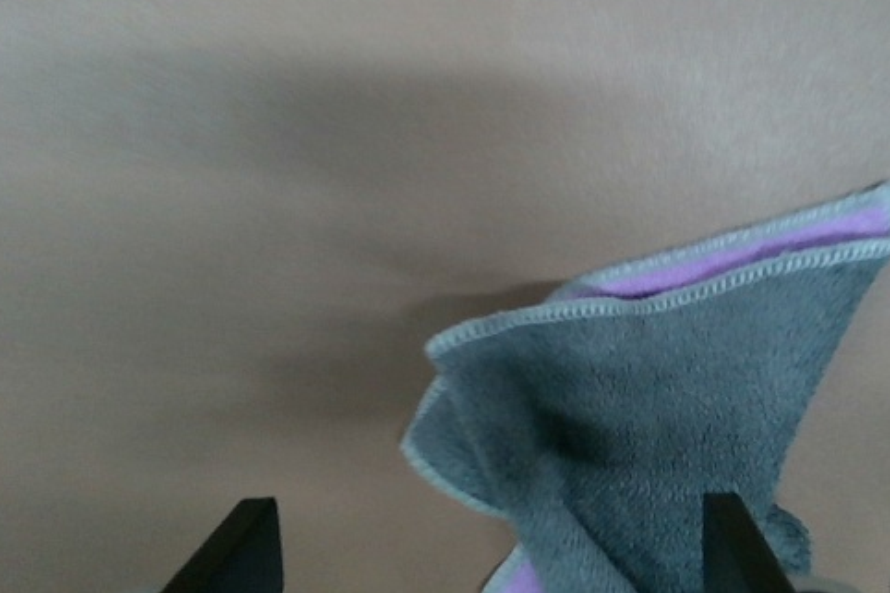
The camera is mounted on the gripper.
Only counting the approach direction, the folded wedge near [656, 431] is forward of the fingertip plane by 50 mm.
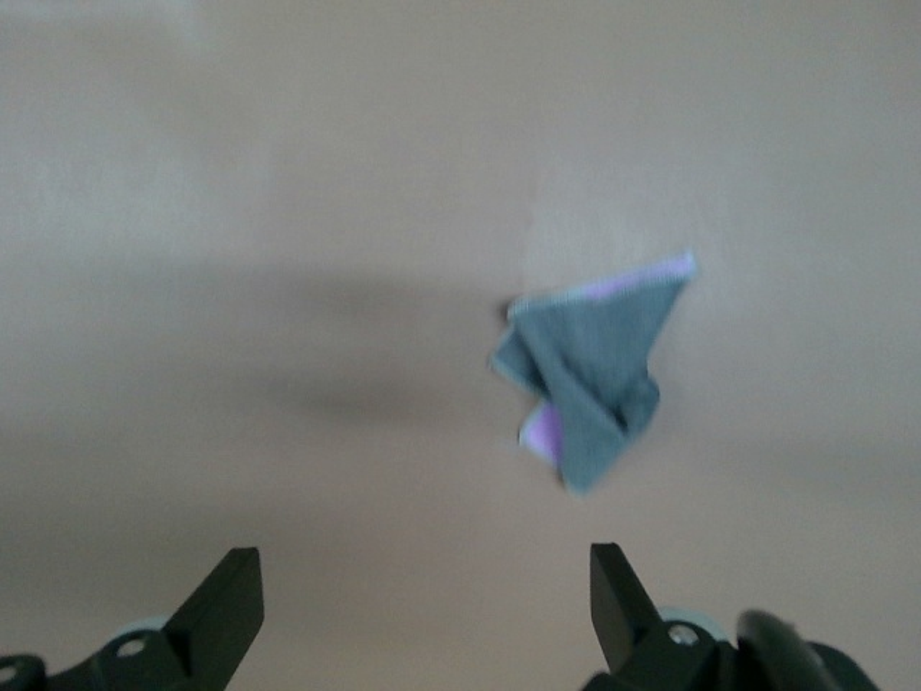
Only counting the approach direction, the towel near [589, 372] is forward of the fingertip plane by 255 mm.
